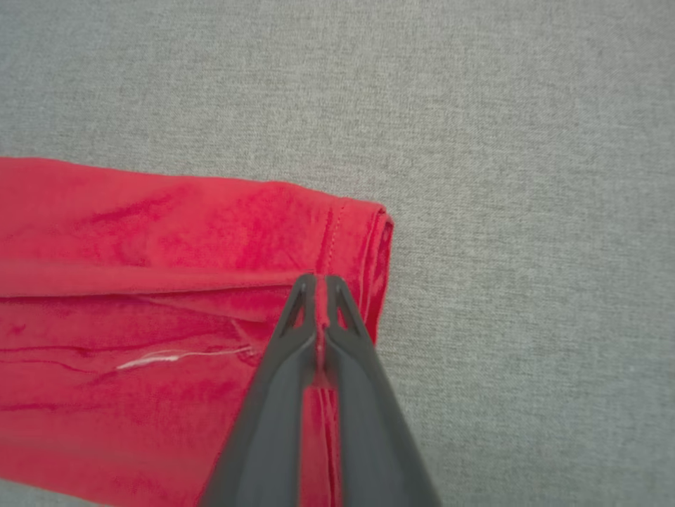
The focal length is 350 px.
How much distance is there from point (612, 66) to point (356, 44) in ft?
0.366

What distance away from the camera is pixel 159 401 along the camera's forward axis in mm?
124

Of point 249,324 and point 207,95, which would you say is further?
point 207,95

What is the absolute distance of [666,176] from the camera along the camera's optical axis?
0.475 feet

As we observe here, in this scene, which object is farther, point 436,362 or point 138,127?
point 138,127

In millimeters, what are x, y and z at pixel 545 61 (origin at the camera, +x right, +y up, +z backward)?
(91, 84, -157)

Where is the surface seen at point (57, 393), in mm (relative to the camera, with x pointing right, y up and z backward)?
(-109, -55, -123)

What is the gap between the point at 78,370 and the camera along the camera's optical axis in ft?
0.411

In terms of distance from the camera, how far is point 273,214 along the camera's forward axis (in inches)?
5.26

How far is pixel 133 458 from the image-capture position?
0.121 metres

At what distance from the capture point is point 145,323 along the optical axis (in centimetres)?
12.9

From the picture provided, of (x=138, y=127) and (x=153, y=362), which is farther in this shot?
(x=138, y=127)

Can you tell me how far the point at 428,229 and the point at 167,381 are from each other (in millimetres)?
117

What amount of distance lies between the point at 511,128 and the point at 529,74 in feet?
0.091

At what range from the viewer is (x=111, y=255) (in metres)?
0.132

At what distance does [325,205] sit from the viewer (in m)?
0.134

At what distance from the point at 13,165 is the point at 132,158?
0.177ft

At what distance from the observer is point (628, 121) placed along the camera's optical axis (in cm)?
15.0

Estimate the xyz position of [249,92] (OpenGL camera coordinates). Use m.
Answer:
(-0.041, 0.074, -0.157)

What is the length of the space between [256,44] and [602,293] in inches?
7.18

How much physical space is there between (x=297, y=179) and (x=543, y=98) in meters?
0.110
